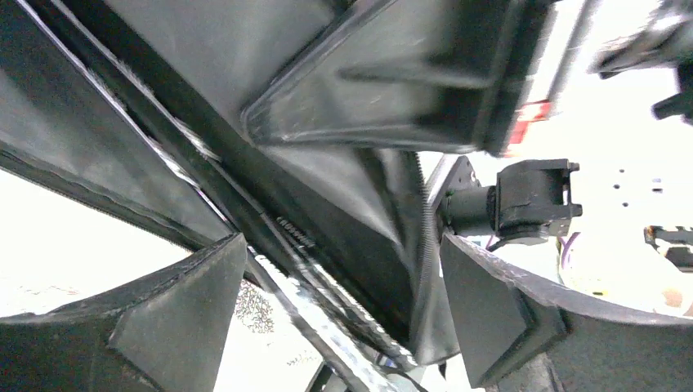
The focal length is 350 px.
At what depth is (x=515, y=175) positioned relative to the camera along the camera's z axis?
0.377 metres

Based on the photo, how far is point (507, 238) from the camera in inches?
15.39

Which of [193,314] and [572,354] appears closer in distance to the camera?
[572,354]

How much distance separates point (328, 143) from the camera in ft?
0.381

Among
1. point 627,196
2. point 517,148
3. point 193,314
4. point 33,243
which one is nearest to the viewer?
point 193,314

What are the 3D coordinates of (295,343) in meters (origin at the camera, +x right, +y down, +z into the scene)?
(-0.043, 0.115, 0.281)

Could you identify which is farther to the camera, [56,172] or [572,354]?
[56,172]

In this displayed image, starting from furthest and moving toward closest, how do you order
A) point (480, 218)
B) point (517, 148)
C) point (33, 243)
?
1. point (480, 218)
2. point (33, 243)
3. point (517, 148)

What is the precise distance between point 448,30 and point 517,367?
3.73 inches

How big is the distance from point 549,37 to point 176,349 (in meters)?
0.127

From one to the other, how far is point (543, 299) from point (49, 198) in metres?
0.232

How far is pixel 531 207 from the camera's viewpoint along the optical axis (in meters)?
0.355

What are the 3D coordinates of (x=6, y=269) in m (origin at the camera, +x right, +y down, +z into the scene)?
(-0.169, 0.034, 0.172)

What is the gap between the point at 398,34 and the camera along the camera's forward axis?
10.3 centimetres

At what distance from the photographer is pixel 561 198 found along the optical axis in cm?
35.2

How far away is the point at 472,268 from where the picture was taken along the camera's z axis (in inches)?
4.25

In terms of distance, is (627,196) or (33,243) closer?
(33,243)

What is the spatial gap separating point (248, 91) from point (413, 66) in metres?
0.052

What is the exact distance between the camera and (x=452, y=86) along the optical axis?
0.114 metres

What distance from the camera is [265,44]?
102 millimetres

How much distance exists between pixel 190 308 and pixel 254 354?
187 millimetres

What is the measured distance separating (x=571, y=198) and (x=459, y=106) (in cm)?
29.9

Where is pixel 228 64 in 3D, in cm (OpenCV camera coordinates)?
(-3.6, -4.0, 10.5)
